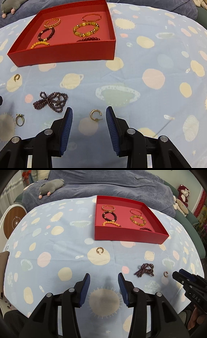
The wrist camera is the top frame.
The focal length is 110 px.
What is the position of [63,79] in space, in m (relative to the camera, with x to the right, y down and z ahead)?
(-0.075, -0.008, 0.201)

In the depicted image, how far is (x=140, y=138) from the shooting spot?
0.072m

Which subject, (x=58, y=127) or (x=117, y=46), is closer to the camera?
(x=58, y=127)

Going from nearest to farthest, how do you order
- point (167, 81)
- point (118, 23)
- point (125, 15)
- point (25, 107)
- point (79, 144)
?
1. point (79, 144)
2. point (25, 107)
3. point (167, 81)
4. point (118, 23)
5. point (125, 15)

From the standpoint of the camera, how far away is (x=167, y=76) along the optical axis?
0.199 metres

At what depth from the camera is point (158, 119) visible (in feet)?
0.526

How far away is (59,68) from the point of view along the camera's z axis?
0.214 meters

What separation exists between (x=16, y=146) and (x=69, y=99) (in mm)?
132

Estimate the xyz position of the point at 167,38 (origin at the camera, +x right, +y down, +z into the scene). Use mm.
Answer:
(184, -126, 261)

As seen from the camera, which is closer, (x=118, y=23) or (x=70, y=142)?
(x=70, y=142)

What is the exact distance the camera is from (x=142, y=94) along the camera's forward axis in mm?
183

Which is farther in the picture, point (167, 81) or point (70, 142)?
point (167, 81)

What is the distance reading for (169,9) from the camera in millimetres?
671

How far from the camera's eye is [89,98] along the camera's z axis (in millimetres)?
181

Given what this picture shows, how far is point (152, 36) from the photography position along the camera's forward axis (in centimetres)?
26.3

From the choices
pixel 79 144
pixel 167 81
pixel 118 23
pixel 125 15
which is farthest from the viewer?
pixel 125 15

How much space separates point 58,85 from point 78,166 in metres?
0.145

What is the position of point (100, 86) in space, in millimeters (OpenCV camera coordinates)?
(-5, 5, 191)

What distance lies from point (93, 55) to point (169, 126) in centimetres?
18.7

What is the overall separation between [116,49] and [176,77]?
14.4 centimetres

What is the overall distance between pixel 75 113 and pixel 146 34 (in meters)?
0.258

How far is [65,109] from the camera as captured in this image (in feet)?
0.564

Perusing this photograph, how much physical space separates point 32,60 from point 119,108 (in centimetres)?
20.5
